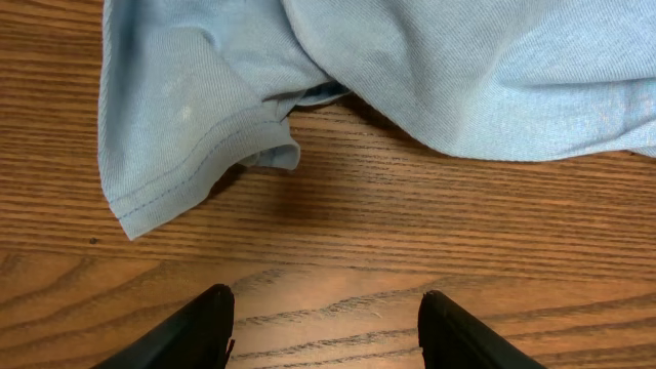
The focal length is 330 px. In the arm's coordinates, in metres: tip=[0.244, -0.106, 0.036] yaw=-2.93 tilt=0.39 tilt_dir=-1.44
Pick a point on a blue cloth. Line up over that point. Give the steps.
Blue cloth: at (514, 80)
Going straight down, the gripper lands at: (323, 257)
Gap right in the picture ≈ 0.074 m
Gap up in the picture ≈ 0.073 m
Picture right, in the arm's axes = (cos(yaw), sin(yaw)) = (cos(-2.93), sin(-2.93)) = (-0.978, -0.210)
Picture up, in the arm's axes = (-sin(yaw), cos(yaw)) = (0.210, -0.978)
Move = gap right × picture right + gap up × picture up = 0.074 × (-0.978, -0.210) + 0.073 × (0.210, -0.978) = (-0.057, -0.087) m
Goal = tip + move = (0.244, -0.106) + (-0.057, -0.087) = (0.187, -0.193) m
Length of the move = √((-0.057)² + (-0.087)²) = 0.104 m
Already lined up (within 0.02 m)? 0.104 ≥ 0.02, so no
